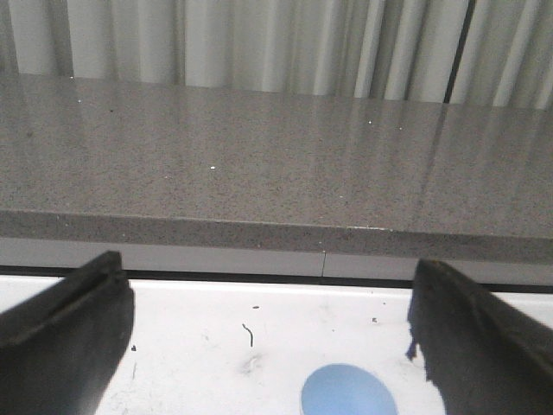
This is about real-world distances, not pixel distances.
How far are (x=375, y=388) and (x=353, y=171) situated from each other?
39.1cm

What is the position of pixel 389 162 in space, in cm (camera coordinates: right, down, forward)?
(19.2, -4.4, 72.7)

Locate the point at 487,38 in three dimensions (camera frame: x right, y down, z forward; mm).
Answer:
(529, -377, 1075)

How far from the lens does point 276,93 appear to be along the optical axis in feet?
3.60

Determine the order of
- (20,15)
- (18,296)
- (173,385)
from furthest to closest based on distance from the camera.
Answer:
(20,15) > (18,296) > (173,385)

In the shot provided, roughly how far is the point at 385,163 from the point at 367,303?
26.6 cm

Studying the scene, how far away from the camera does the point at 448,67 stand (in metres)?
1.09

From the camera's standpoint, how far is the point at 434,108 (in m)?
1.06

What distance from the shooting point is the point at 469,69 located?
1.10 m

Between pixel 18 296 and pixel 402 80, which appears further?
pixel 402 80

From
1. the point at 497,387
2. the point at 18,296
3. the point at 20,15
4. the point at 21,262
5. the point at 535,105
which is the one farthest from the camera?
the point at 535,105

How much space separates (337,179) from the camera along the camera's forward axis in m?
0.66

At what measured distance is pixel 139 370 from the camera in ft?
1.43

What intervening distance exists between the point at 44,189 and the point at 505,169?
0.72 m

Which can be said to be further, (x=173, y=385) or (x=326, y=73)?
(x=326, y=73)

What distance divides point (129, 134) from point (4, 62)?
0.59 meters

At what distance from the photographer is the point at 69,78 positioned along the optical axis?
1086 mm

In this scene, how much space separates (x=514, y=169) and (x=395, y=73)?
0.46 metres

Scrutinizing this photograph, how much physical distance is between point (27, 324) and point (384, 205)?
554 millimetres

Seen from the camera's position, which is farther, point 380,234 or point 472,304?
point 380,234

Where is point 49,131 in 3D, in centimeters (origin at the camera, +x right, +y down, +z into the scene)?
(-39.9, -9.9, 74.9)

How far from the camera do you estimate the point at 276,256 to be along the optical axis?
21.97 inches

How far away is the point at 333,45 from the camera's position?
1.06 m
